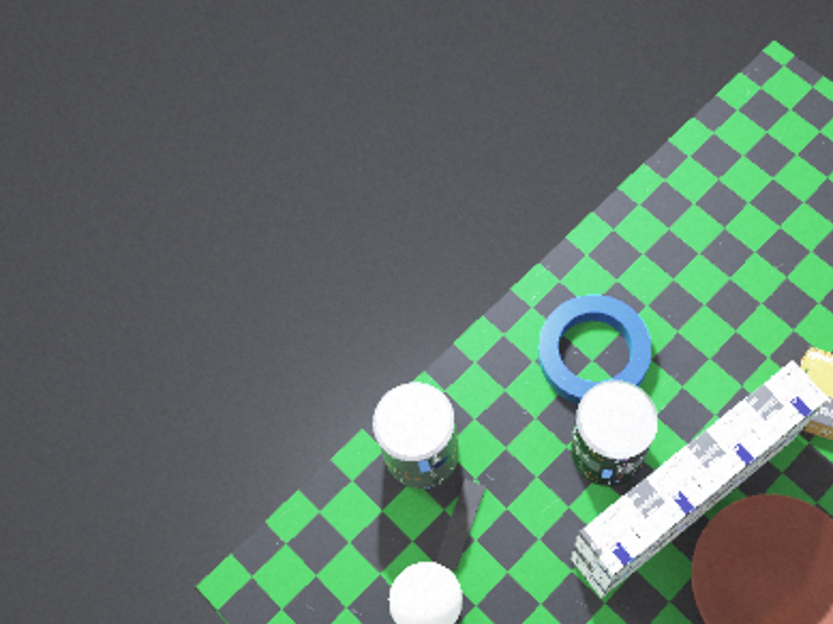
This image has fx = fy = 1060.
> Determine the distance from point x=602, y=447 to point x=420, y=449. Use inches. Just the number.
6.4
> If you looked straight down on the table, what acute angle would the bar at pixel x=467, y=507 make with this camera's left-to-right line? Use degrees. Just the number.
69
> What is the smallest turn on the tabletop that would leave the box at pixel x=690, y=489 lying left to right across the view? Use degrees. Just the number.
36
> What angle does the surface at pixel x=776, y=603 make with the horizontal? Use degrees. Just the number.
0
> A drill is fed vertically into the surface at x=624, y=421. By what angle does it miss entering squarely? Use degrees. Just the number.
0
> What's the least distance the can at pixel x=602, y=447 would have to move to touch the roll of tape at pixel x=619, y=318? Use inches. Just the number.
0.4
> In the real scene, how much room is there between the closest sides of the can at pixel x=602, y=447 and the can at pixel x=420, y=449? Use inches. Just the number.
4.4
